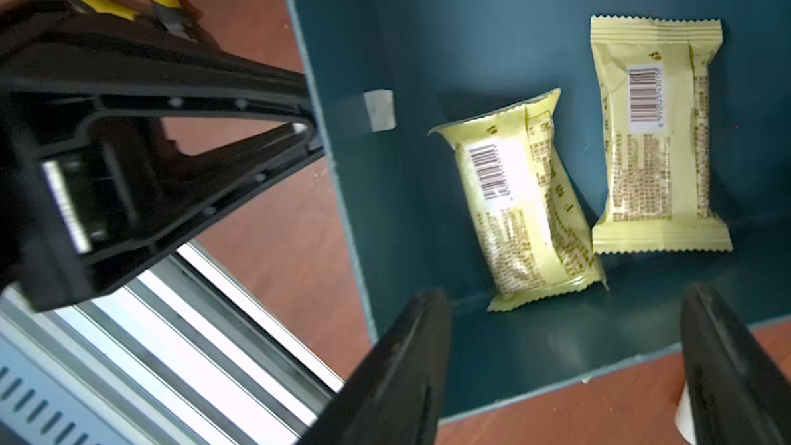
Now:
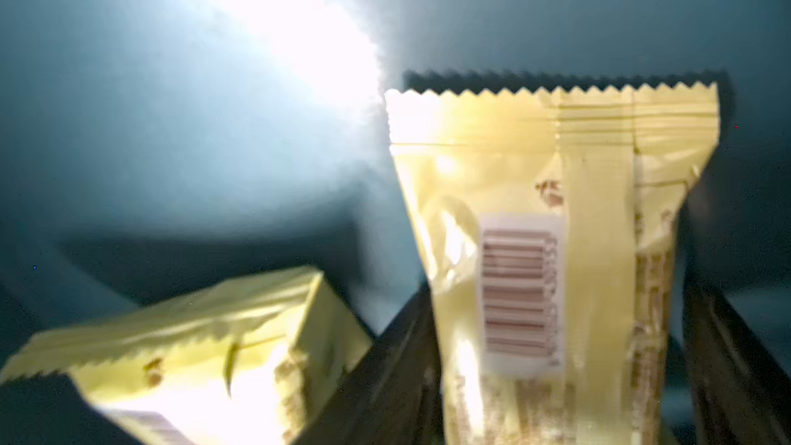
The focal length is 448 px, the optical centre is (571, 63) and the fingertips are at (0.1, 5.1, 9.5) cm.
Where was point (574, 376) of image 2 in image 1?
[669, 133]
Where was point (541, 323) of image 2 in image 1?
[655, 106]
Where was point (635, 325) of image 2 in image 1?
[695, 108]
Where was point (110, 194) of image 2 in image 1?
[463, 69]
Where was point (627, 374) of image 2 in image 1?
[692, 134]
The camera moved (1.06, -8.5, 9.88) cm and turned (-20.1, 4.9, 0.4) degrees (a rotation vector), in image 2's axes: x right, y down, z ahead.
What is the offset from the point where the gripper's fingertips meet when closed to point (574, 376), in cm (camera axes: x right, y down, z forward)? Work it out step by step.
Same point in image 1: (669, 133)
Lens distortion: small
Corrected for the turn = (669, 133) rotated by (20.1, -4.9, -0.4) degrees = (630, -26)
Shift in y = -26 - 376 = -402 px
Pixels from centre = -26 - 63 = -89 px
Depth = (focal length * move down - pixels from centre * move ahead) / shift = (448 * (-8.5) - (-89) * 9.88) / (-402) = (-3808 - (-879.32)) / (-402) = -2928.68 / (-402) = 7.3 cm
Right of the camera ≈ 0.1 cm
Down from the camera ≈ 4.8 cm
Offset = (right, down, depth) - fingertips = (0.1, 4.8, 7.3) - (0.1, 5.1, 9.5) = (0.0, -0.3, -2.2) cm
If I closed now, would that point be between the fingertips? maybe
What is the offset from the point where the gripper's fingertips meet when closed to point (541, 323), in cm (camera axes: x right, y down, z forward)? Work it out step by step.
Same point in image 1: (655, 106)
Lens distortion: small
Corrected for the turn = (655, 106) rotated by (20.1, -4.9, -0.4) degrees = (617, -54)
Shift in y = -54 - 323 = -377 px
Pixels from centre = -54 - 63 = -117 px
Depth = (focal length * move down - pixels from centre * move ahead) / shift = (448 * (-8.5) - (-117) * 9.88) / (-377) = (-3808 - (-1155.96)) / (-377) = -2652.04 / (-377) = 7.0 cm
Right of the camera ≈ -0.5 cm
Down from the camera ≈ 3.8 cm
Offset = (right, down, depth) - fingertips = (-0.5, 3.8, 7.0) - (0.1, 5.1, 9.5) = (-0.6, -1.3, -2.5) cm
If I closed now, would that point be between the fingertips? no
